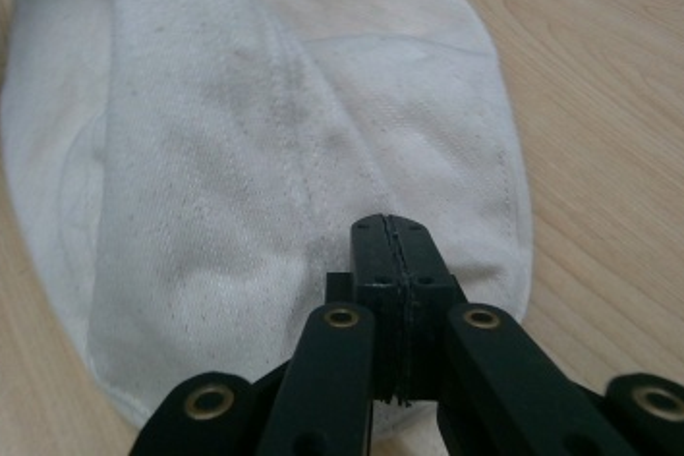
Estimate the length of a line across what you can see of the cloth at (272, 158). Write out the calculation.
Physical span ≈ 20.0 cm
Edges: (20, 224), (505, 98)
Span in pixels = √((505 - 20)² + (224 - 98)²) = 501 px
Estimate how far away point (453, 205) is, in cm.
14.8
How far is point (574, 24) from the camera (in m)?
0.220
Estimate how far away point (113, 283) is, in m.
0.108
